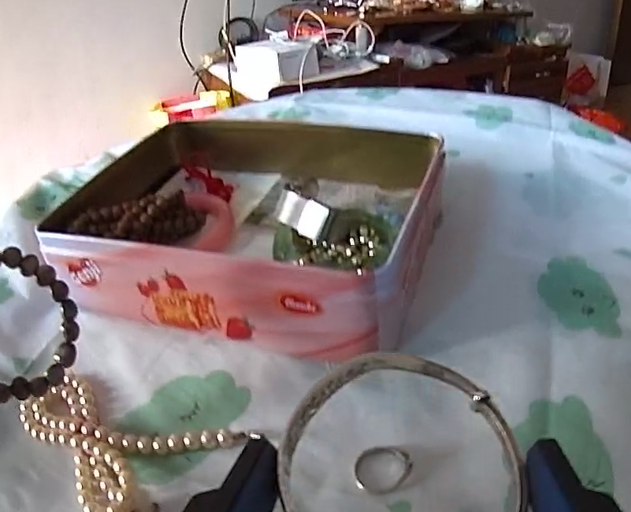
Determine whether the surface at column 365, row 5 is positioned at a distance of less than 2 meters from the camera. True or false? True.
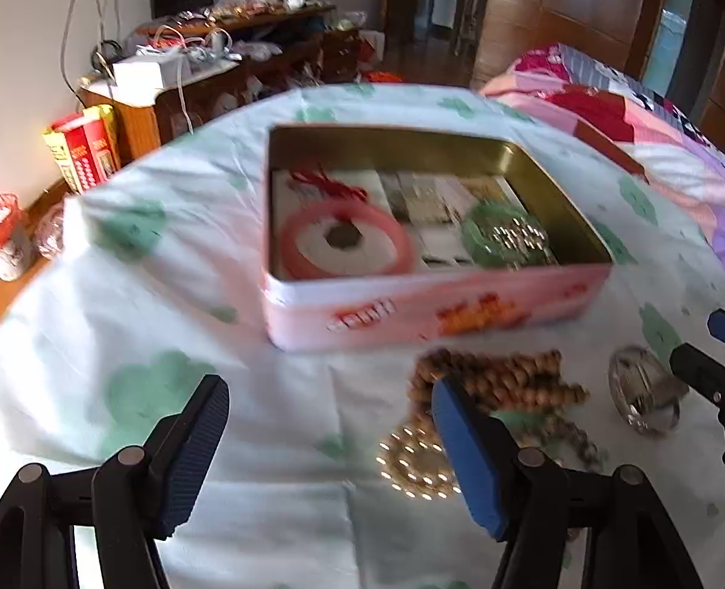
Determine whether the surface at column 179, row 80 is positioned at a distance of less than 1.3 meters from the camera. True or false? True.
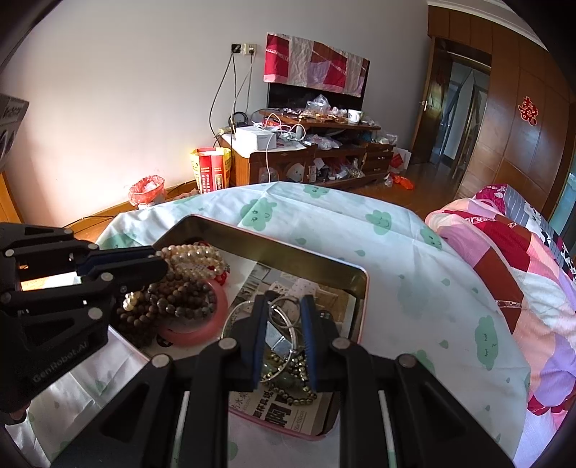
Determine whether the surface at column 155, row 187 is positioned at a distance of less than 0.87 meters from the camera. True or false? False.
